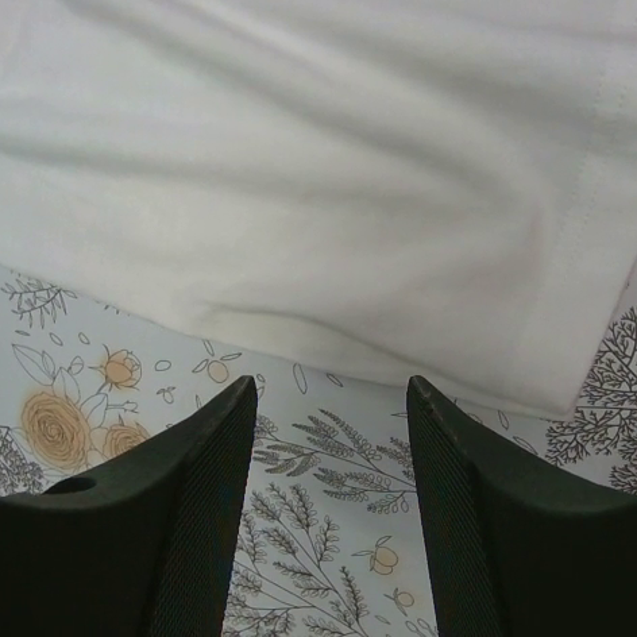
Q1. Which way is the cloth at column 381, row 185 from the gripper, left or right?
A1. Confirmed: right.

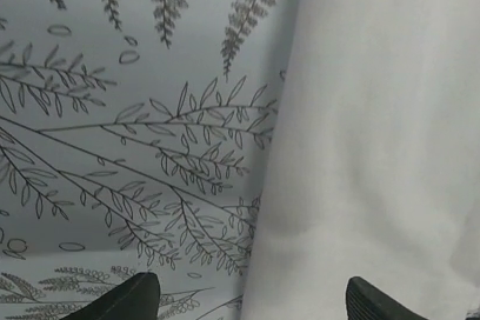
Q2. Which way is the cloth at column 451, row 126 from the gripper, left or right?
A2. Confirmed: right.

